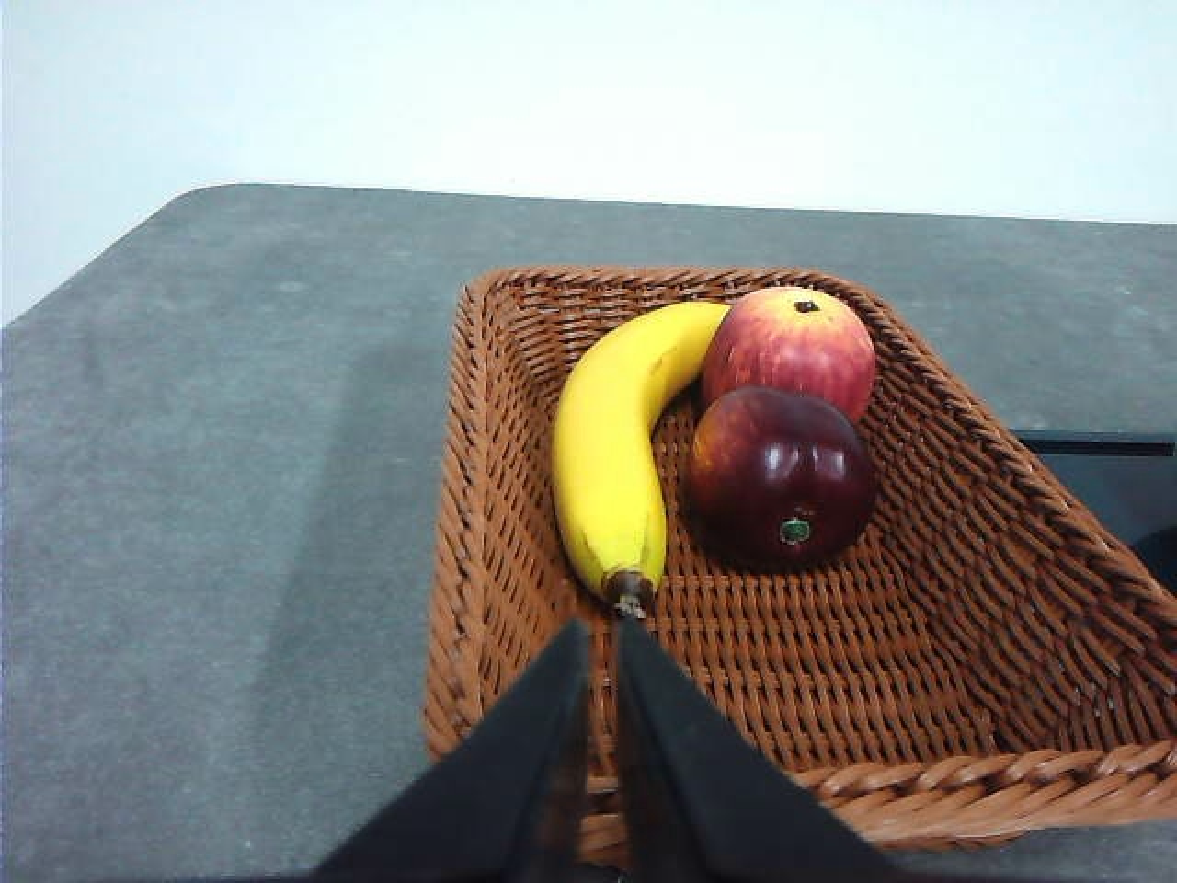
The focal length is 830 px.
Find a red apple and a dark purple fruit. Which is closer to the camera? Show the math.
Red apple: at (789, 352), depth ≈ 32.2 cm
Dark purple fruit: at (778, 473), depth ≈ 27.4 cm
Depths: 27.4 < 32.2
Answer: dark purple fruit
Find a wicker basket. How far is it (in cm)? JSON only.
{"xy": [920, 607], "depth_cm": 29.0}
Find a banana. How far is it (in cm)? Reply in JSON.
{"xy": [611, 444], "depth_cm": 29.5}
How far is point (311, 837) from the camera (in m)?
0.22
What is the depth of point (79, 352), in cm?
42.6
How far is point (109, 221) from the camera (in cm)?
68.6
